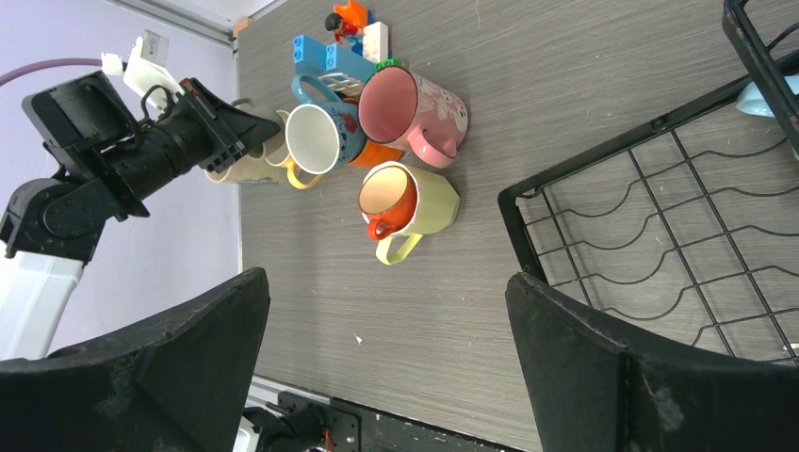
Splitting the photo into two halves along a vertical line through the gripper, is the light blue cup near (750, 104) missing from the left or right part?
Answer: left
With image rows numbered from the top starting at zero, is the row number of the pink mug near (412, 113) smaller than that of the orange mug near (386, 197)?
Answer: yes
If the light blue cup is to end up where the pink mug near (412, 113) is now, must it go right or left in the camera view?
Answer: left
